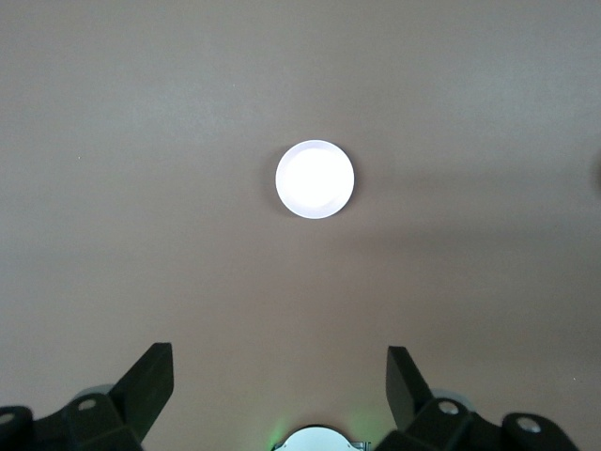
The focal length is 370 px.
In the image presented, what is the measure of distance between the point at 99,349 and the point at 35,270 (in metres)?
0.19

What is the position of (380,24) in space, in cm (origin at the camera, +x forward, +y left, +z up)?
(54.1, -11.6, 30.6)

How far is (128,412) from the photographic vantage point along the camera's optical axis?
4.49 inches

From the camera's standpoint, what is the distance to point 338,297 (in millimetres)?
644

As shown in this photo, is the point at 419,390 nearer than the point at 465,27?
Yes

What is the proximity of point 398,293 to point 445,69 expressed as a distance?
1.217ft

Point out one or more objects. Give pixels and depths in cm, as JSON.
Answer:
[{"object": "pink bowl", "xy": [315, 178], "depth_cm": 59.3}]

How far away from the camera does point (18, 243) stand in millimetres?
640

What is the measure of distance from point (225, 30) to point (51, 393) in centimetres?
74.8

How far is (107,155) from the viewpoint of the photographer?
599 millimetres

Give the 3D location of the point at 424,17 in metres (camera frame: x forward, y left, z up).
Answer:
(0.536, -0.181, 0.315)

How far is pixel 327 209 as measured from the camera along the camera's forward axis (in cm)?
59.0

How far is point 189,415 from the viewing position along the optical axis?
0.71 m

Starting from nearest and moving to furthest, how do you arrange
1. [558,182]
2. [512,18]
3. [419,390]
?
[419,390] → [512,18] → [558,182]

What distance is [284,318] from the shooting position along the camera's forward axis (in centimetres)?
65.7

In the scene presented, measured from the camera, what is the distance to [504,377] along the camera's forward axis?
668 mm

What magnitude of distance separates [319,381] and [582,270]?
501 millimetres

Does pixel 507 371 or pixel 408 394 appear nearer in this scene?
pixel 408 394
